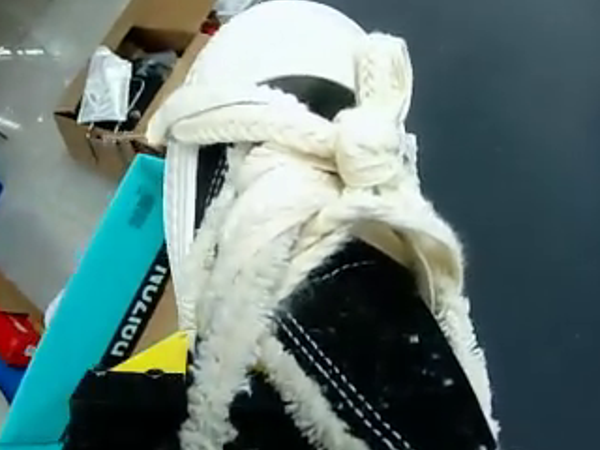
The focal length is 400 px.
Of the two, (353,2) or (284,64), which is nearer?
(284,64)

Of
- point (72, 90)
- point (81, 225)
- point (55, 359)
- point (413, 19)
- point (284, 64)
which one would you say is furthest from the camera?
point (81, 225)

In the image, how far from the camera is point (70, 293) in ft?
1.00

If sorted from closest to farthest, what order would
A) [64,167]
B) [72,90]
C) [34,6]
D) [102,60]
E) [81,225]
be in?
[102,60] < [72,90] < [81,225] < [64,167] < [34,6]

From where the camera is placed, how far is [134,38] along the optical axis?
136.5cm

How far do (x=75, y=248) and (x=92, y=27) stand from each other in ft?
4.84

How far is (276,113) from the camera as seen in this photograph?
0.299ft

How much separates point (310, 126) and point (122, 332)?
1.227 feet

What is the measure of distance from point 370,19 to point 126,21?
1.22 meters

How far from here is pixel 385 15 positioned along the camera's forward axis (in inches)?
20.72

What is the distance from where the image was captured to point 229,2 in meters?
1.37

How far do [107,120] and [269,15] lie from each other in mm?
1242

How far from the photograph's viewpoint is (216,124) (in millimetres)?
93

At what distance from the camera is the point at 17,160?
1.69 m

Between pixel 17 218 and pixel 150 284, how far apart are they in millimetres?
1648

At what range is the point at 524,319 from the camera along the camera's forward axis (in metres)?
0.36

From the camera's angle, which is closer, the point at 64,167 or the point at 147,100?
the point at 147,100

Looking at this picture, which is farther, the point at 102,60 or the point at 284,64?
the point at 102,60

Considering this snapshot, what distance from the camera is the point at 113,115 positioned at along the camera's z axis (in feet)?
3.77

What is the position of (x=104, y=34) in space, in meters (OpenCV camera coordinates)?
(-1.096, -1.111, 1.898)

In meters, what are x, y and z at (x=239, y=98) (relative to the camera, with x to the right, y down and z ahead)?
(-0.014, -0.031, 0.093)

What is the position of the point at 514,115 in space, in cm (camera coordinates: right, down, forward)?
(27.7, -12.5, 43.3)

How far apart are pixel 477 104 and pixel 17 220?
191.7 cm
